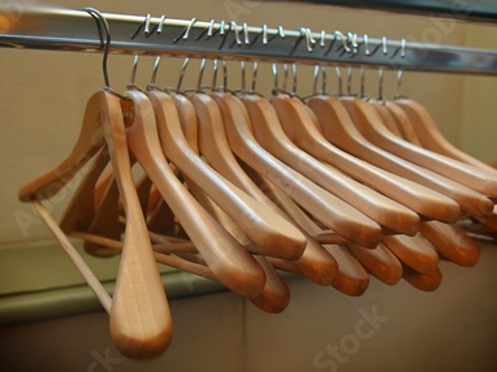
Of the metal hanger hook at (x=104, y=44) and the wooden coat hanger at (x=137, y=252), which has the smaller depth?
(A) the wooden coat hanger
(B) the metal hanger hook
A
